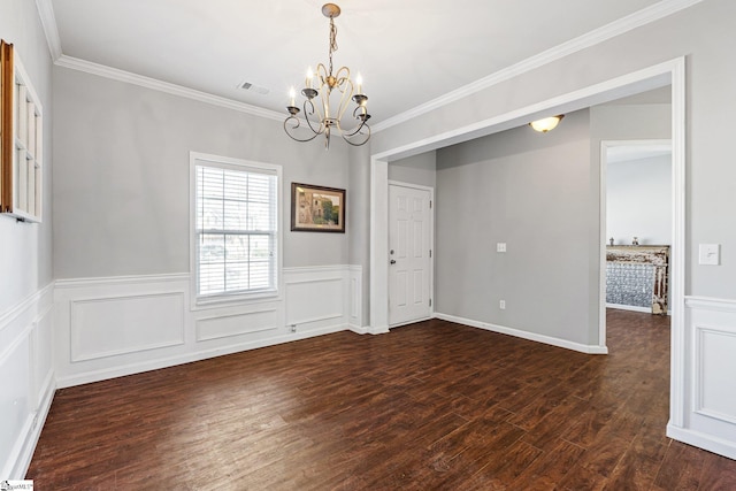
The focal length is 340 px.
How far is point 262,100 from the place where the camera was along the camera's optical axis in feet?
12.4

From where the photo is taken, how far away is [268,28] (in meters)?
2.52

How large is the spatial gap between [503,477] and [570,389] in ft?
4.88

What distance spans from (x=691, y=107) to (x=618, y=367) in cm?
250

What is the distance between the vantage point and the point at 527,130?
14.8 feet

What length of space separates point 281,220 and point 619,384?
150 inches

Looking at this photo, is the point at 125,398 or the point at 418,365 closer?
the point at 125,398

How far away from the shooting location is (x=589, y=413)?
253 centimetres

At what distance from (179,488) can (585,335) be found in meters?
4.08

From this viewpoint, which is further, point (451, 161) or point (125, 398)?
point (451, 161)

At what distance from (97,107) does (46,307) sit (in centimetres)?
178

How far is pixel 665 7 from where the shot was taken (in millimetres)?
2242

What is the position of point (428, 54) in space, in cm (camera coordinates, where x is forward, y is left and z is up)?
(286, -50, 159)

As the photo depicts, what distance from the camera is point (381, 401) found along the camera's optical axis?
2.72 metres

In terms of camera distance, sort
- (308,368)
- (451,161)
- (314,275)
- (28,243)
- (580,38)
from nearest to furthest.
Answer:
(28,243) → (580,38) → (308,368) → (314,275) → (451,161)

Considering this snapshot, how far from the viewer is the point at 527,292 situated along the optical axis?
4.50 m

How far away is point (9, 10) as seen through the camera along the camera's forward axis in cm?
163

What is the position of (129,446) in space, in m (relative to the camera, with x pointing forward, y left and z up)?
(2.12, 1.46, -1.24)

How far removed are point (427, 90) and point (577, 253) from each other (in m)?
2.56

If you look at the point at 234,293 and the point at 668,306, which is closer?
the point at 234,293

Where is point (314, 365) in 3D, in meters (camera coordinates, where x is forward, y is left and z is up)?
(3.52, 0.55, -1.22)

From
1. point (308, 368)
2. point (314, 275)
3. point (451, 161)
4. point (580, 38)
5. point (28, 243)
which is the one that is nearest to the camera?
point (28, 243)

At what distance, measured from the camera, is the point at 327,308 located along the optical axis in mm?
4734
